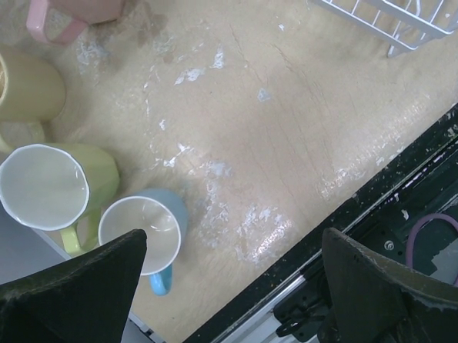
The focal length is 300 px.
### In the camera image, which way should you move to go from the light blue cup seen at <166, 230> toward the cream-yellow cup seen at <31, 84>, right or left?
Left

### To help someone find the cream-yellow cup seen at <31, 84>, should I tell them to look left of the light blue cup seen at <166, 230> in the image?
Yes

